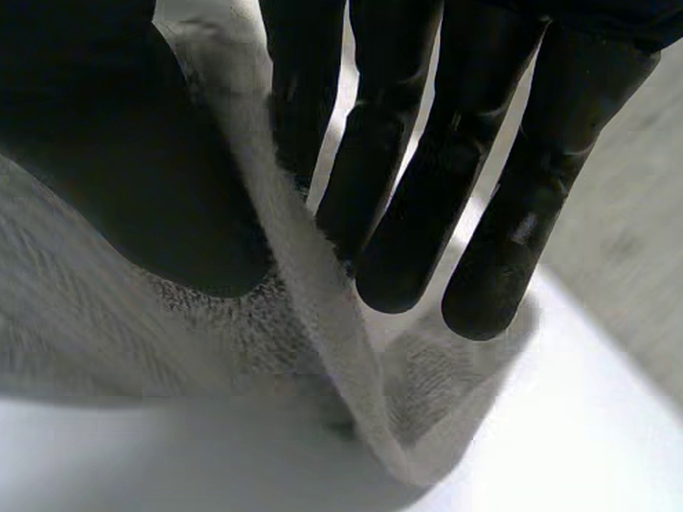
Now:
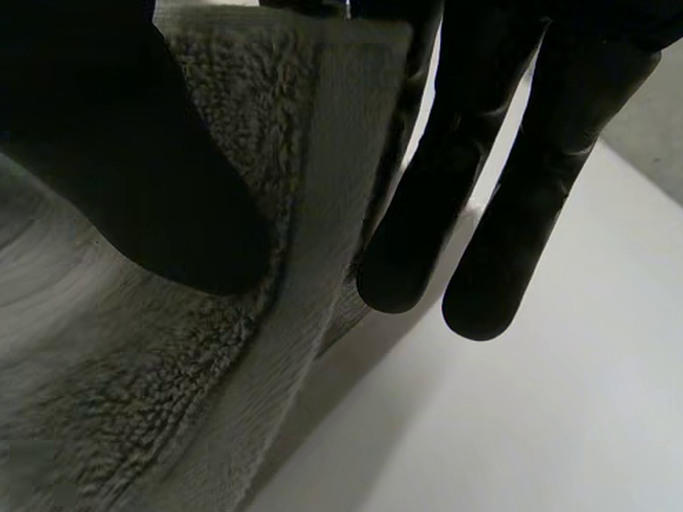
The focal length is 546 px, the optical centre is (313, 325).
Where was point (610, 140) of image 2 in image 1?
[668, 393]
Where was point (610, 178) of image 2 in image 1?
[671, 439]
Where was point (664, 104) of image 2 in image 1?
out of view
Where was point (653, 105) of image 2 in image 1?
out of view
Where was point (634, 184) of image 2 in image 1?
out of view
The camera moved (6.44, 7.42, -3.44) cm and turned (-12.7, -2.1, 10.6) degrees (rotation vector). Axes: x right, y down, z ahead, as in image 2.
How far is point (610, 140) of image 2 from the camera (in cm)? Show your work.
Match in image 1: (668, 393)
Lens distortion: small
Without the rotation = (668, 393) rotated by (12.7, 2.1, -10.6) degrees = (696, 201)
Parallax in x = 696 - 610 = 86 px
Pixels from centre = 696 - 313 = 383 px
Depth = (focal length * move right - pixels from centre * move ahead) / parallax = (546 * 6.44 - 383 * (-3.44)) / 86 = (3516.24 - (-1317.52)) / 86 = 4833.76 / 86 = 56.2 cm
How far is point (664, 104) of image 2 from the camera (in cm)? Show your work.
Match in image 1: out of view, so can't triangulate
Depth by eye: about 51.7 cm
